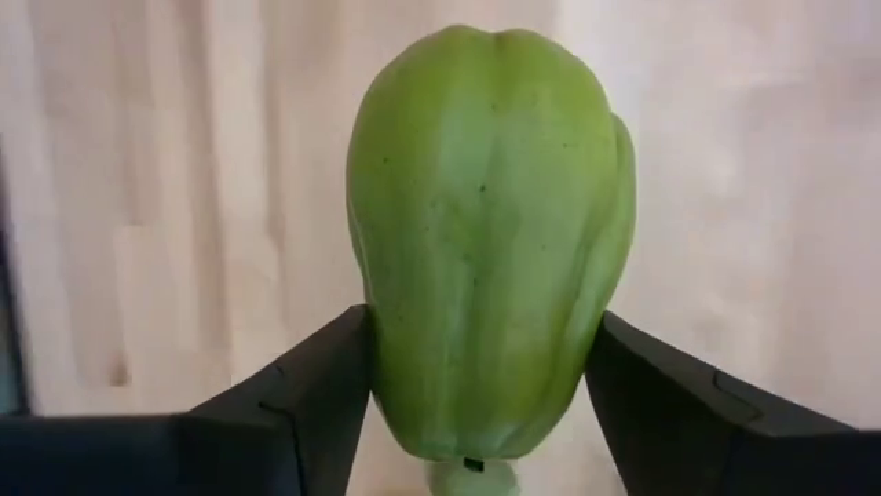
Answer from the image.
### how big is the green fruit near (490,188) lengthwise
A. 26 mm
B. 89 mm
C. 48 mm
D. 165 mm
B

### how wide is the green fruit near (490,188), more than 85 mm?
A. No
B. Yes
A

